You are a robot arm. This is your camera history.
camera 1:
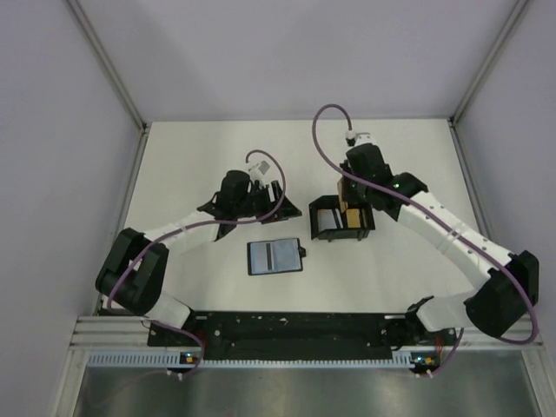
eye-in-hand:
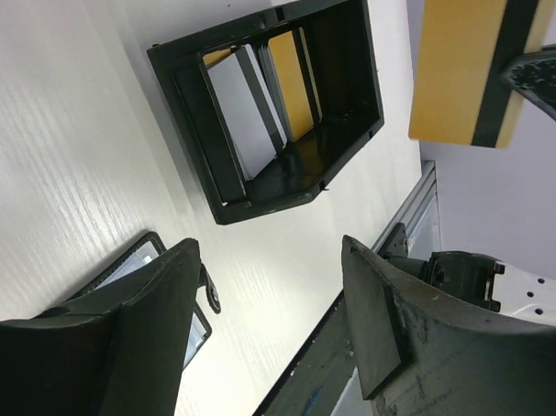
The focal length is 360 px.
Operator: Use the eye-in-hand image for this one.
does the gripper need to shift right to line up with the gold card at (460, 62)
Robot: yes
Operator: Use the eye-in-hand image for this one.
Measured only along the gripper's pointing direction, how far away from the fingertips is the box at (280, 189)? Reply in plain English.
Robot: Roughly 86 mm.
